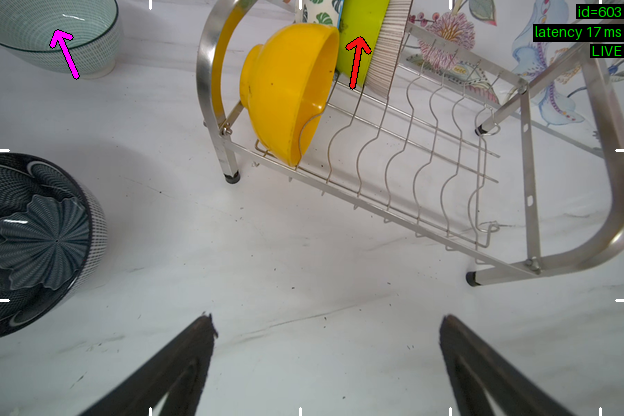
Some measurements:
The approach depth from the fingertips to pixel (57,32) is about 0.265 meters.
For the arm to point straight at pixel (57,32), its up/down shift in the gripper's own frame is 0.127 meters up.
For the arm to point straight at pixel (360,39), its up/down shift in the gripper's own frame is 0.114 meters up.
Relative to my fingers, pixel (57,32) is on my left.
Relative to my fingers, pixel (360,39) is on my right.
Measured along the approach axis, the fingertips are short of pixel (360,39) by 0.199 meters.
